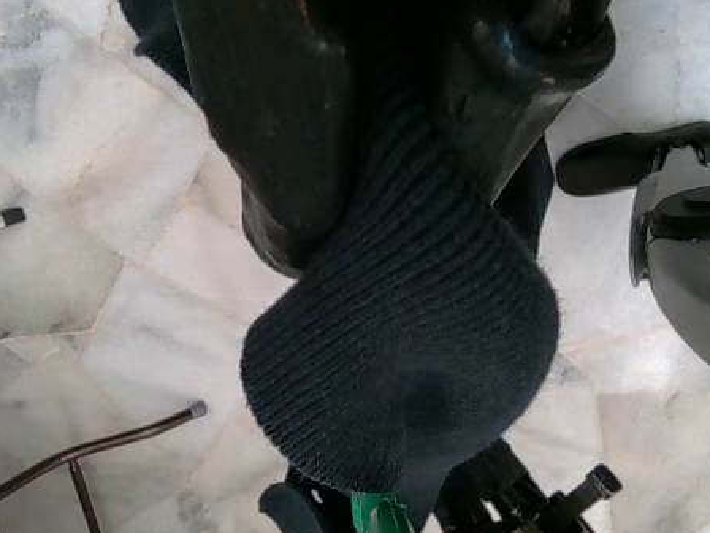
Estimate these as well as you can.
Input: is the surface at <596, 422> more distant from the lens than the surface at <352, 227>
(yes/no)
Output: yes
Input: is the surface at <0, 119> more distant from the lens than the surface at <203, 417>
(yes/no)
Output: no
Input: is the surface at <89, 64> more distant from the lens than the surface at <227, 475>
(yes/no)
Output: no
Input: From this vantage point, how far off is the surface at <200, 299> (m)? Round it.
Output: 0.99 m
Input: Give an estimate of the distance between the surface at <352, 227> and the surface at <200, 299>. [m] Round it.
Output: 0.96 m
